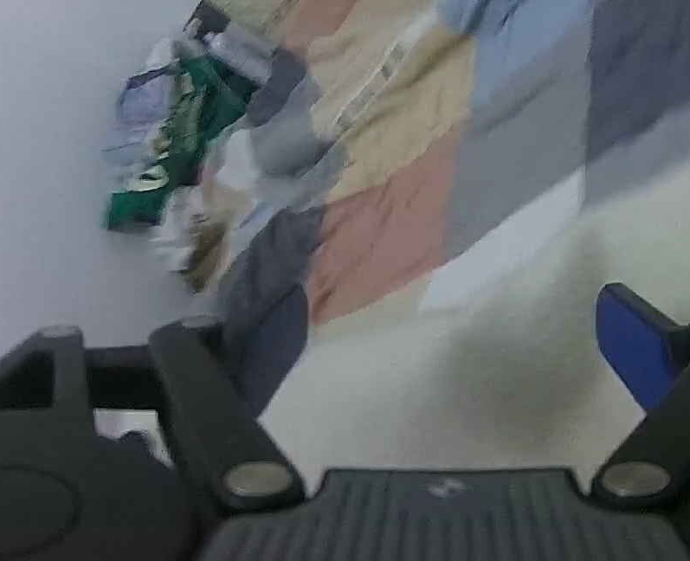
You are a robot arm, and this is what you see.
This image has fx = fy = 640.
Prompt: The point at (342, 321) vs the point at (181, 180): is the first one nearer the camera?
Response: yes

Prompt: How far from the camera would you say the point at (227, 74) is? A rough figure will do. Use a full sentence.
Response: From where the picture was taken, the point at (227, 74) is about 1.4 m away.

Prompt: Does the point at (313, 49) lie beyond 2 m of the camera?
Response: no

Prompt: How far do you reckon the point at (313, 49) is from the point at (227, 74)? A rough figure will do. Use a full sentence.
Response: Between the point at (313, 49) and the point at (227, 74), the distance is 0.6 m.

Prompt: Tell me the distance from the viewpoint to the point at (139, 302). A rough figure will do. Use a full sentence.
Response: Relative to the camera, the point at (139, 302) sits at a depth of 1.5 m.

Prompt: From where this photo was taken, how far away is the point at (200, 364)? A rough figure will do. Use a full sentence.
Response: The depth of the point at (200, 364) is 0.1 m.

